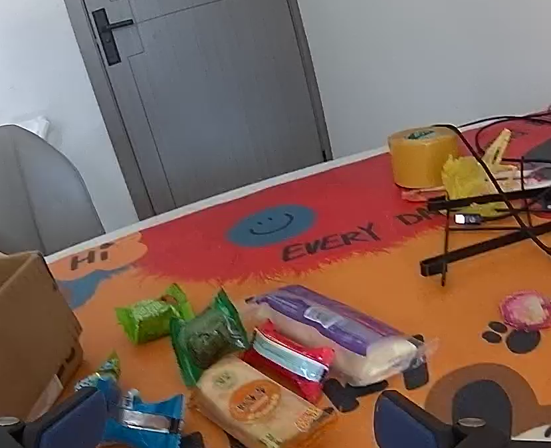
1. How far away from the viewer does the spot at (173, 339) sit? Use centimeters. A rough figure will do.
34
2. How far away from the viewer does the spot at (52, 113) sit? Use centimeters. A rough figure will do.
182
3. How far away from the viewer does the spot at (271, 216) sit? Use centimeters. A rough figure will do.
55
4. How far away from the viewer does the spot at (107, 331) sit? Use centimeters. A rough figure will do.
41
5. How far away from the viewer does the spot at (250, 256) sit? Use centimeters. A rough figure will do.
48
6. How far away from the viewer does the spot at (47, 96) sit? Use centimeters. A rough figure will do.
179
